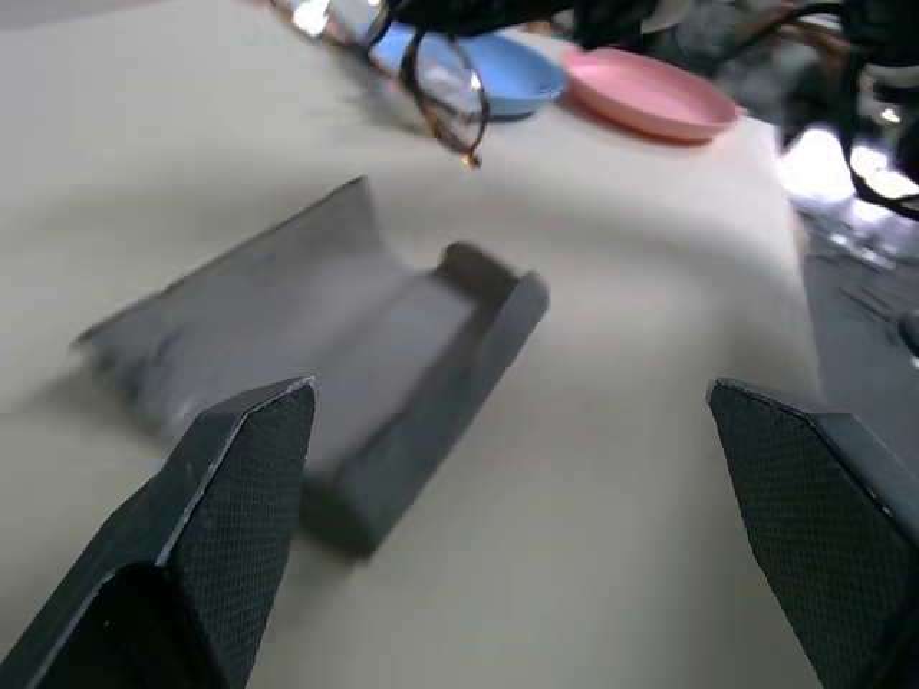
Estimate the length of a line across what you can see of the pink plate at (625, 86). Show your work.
Physical size ~ 18.8 cm
Edge pixels: (563, 64), (730, 125)
Size in pixels = sqrt((730 - 563)**2 + (125 - 64)**2) = 178 px
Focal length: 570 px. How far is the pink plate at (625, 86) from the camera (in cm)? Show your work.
Depth = focal length * physical size / size in pixels = 570 * 18.8 / 178 = 60.2 cm
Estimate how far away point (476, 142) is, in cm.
42.8
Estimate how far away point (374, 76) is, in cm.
48.9
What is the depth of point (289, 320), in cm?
24.5
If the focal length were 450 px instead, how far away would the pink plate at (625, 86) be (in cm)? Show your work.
Depth = focal length * physical size / size in pixels = 450 * 18.8 / 178 = 47.5 cm
